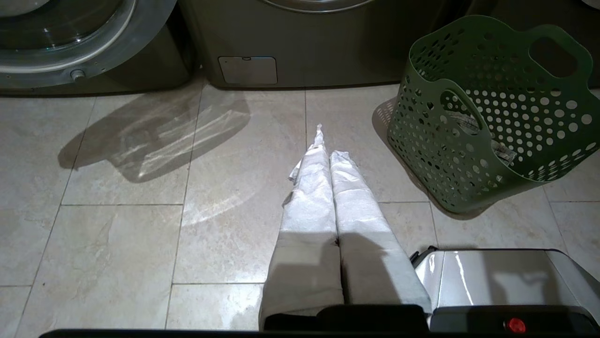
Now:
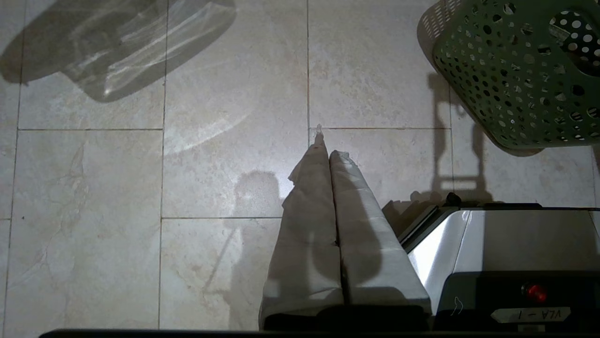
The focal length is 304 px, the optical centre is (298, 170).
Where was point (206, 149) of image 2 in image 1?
[218, 221]
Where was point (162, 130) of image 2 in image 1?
[182, 205]
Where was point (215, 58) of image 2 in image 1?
[232, 149]
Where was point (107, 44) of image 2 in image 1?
[147, 139]
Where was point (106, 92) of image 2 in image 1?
[140, 174]
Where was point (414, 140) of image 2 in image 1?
[399, 212]
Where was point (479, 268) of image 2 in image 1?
[460, 303]
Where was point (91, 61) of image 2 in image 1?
[132, 152]
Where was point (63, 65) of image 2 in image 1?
[109, 154]
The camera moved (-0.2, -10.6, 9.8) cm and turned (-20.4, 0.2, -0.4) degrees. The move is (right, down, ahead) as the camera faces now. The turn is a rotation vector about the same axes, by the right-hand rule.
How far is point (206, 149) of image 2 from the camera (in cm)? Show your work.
In image 1: (218, 221)
Lens distortion: small
Corrected for the turn = (218, 221) rotated by (20.4, -0.2, 0.4) degrees = (217, 111)
Parallax in y = 111 - 149 = -38 px
Pixels from centre = 111 - 170 = -59 px
Depth = (focal length × move down - pixels from centre × move ahead) / parallax = (304 × (-10.6) - (-59) × 9.8) / (-38) = (-3222.4 - (-578.2)) / (-38) = -2644.2 / (-38) = 69.6 cm
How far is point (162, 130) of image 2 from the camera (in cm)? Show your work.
In image 1: (182, 205)
Lens distortion: small
Corrected for the turn = (182, 205) rotated by (20.4, -0.2, 0.4) degrees = (178, 94)
Parallax in y = 94 - 130 = -36 px
Pixels from centre = 94 - 170 = -76 px
Depth = (focal length × move down - pixels from centre × move ahead) / parallax = (304 × (-10.6) - (-76) × 9.8) / (-36) = (-3222.4 - (-744.8)) / (-36) = -2477.6 / (-36) = 68.8 cm
